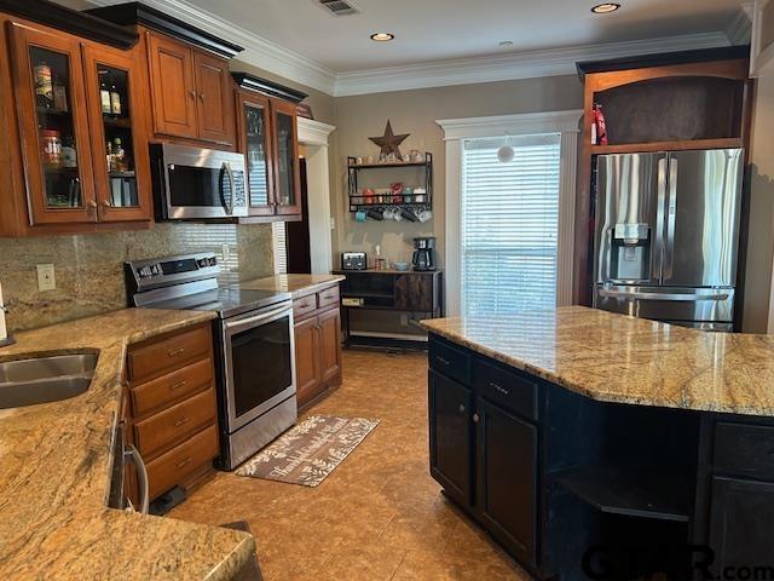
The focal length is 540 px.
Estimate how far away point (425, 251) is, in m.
5.145
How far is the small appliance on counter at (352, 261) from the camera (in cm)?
535.9
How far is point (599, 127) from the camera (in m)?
4.172
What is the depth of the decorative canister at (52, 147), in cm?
227.0
